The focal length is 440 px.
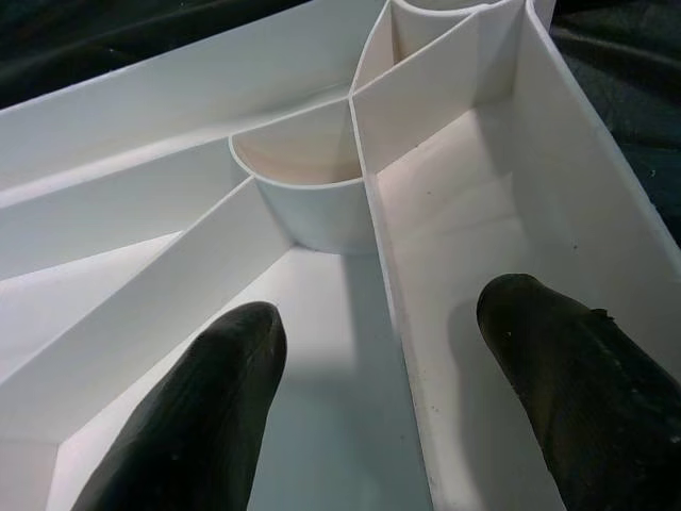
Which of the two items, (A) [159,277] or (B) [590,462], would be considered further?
(A) [159,277]

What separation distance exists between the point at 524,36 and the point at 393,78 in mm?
45

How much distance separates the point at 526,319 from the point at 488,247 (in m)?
0.058

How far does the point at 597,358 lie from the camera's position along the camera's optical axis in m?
0.063

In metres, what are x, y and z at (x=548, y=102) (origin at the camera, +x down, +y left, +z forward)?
(-0.046, -0.062, 0.131)

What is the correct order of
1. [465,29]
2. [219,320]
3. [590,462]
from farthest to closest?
[465,29], [219,320], [590,462]

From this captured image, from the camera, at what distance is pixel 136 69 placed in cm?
20.8

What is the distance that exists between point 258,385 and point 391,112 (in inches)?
4.07

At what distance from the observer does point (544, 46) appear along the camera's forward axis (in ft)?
0.427

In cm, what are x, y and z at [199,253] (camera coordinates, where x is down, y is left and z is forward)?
(0.0, 5.4, 15.9)

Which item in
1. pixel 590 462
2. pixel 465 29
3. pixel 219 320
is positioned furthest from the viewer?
pixel 465 29

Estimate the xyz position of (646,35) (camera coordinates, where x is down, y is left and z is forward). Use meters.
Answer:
(-0.072, -0.100, 0.142)

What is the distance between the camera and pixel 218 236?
159 millimetres

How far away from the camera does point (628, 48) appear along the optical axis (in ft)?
0.457

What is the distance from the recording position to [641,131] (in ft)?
0.409

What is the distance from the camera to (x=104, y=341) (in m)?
0.155

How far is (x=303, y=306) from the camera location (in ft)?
0.547

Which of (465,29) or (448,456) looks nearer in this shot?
(448,456)

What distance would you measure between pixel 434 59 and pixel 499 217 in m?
0.056

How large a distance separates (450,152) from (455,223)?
3.2cm

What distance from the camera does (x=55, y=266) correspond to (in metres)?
0.235

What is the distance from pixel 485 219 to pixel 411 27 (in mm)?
80

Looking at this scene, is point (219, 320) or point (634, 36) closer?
point (219, 320)
